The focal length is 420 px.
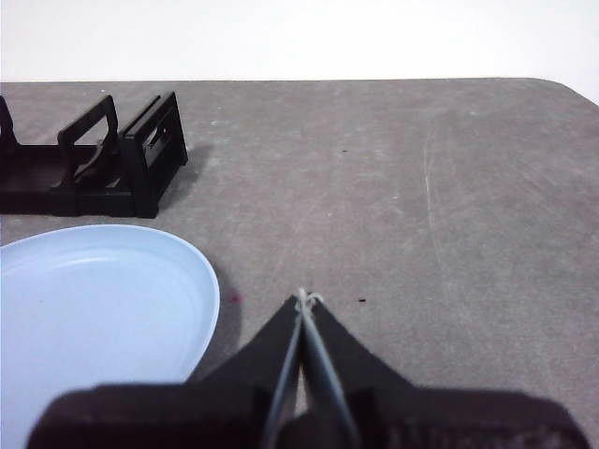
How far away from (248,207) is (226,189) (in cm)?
4.2

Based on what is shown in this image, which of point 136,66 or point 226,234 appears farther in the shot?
point 136,66

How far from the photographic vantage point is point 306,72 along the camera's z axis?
703 millimetres

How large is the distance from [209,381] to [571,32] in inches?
30.80

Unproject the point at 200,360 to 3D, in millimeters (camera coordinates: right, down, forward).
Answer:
(-64, 83, 254)

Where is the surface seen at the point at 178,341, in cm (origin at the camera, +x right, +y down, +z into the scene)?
(-8.0, 7.5, 26.5)

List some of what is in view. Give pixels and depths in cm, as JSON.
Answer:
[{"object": "blue plate", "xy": [93, 312], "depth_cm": 28.4}]

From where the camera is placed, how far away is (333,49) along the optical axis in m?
0.68

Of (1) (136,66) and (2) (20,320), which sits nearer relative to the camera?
(2) (20,320)

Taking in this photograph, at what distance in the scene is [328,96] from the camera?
647mm

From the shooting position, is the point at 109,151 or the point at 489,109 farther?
the point at 489,109

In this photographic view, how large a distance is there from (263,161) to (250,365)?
39.9 centimetres

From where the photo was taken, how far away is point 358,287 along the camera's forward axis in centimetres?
30.2

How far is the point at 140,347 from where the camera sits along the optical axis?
26.1cm

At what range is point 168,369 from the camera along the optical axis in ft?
0.81

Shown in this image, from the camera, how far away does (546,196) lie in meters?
0.40

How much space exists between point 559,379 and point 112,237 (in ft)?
1.03

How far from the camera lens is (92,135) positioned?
0.54 m
